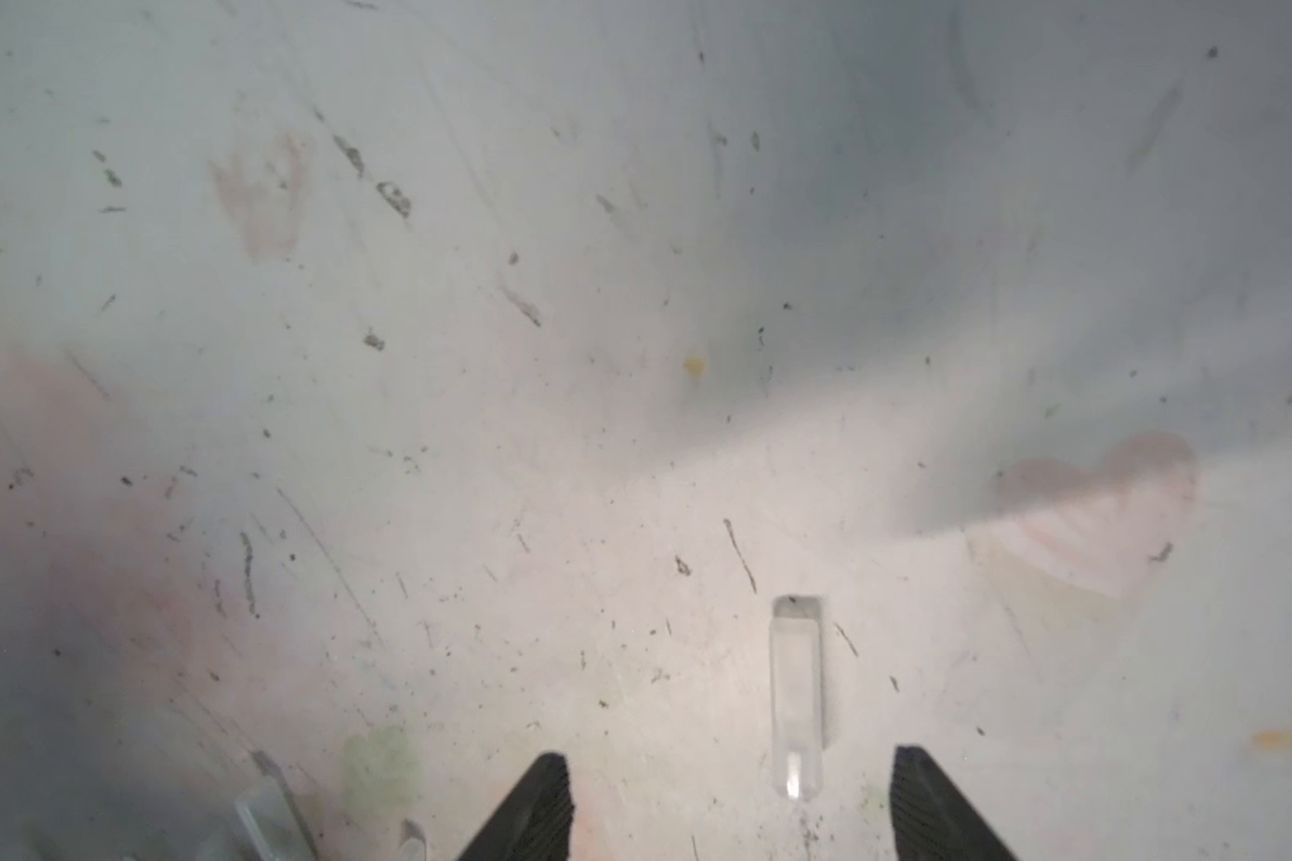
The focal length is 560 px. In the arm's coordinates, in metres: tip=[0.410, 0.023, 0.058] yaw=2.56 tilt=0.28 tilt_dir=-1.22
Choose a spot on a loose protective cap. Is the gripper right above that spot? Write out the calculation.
Loose protective cap: pixel (797, 697)
Spot straight below the gripper: (761, 617)
Gap right in the image ≈ 0.009 m
Gap up in the image ≈ -0.021 m
Image right, in the arm's axes = (cos(yaw), sin(yaw)) = (cos(2.56), sin(2.56)) = (-0.836, 0.549)
Image up, in the arm's axes = (-sin(yaw), cos(yaw)) = (-0.549, -0.836)
Move = gap right × image right + gap up × image up = 0.009 × (-0.836, 0.549) + (-0.021) × (-0.549, -0.836) = (0.004, 0.022) m
New position = tip + move = (0.410, 0.023) + (0.004, 0.022) = (0.414, 0.045) m
Length of the move = √(0.004² + 0.022²) = 0.022 m
Lined up (within 0.02 m)? 0.022 ≥ 0.02, so no
